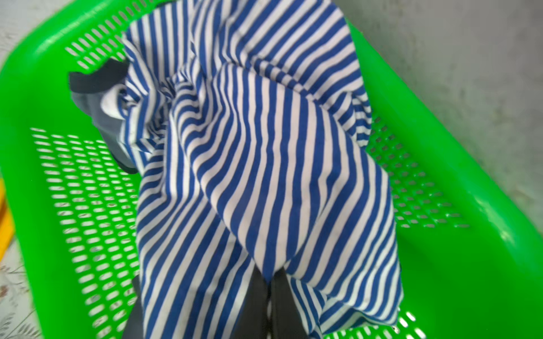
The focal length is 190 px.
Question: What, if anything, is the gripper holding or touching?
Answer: It is touching, and seems to be pinching, a blue and white striped cloth.

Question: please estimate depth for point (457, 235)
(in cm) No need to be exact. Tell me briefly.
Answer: The camera sees point (457, 235) at a depth of 12 cm.

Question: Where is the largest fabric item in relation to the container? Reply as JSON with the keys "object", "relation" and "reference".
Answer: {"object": "striped fabric", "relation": "in", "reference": "green basket"}

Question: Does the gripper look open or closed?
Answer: Closed or nearly closed

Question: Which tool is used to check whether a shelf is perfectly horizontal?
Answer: A spirit level

